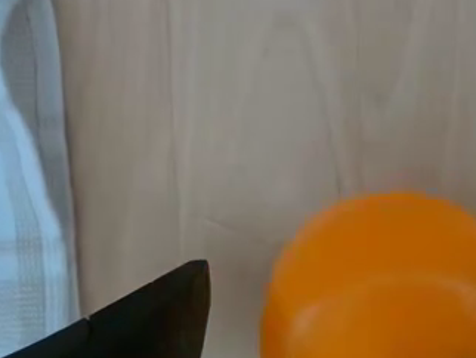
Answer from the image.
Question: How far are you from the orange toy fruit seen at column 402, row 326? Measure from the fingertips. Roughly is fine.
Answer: 4 cm

